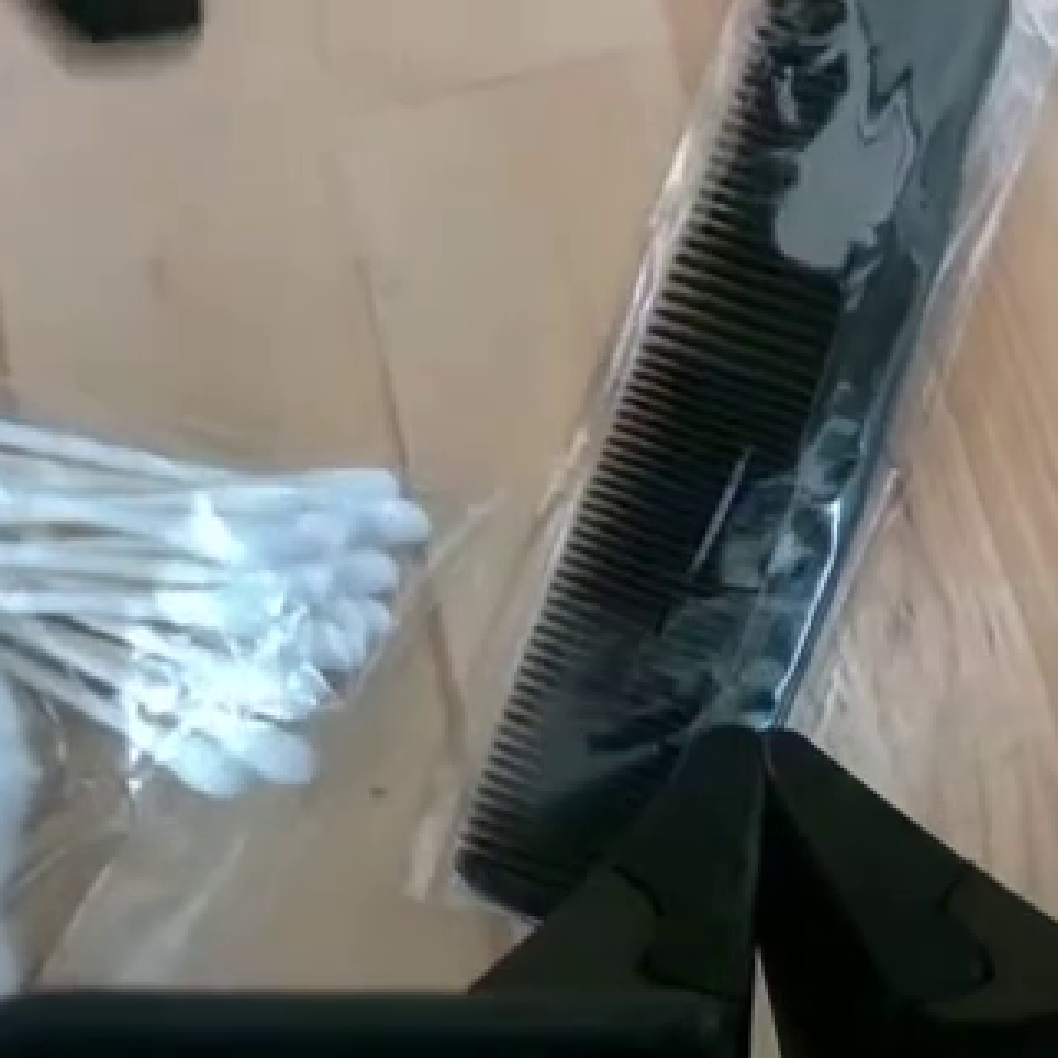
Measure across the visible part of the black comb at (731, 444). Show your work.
Actual size ≈ 3.3 cm
Edges: (614, 406), (874, 490)
Apparent size = √((874 − 614)² + (490 − 406)²) = 273 px
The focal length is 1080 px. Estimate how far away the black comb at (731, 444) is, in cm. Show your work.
Distance from the camera = focal length × actual size / apparent size = 1080 × 3.3 / 273 = 13.1 cm
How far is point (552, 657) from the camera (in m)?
0.13
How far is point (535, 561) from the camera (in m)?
0.13
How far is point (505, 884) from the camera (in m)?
0.12
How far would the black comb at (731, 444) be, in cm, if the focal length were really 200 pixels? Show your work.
Distance from the camera = focal length × actual size / apparent size = 200 × 3.3 / 273 = 2.4 cm
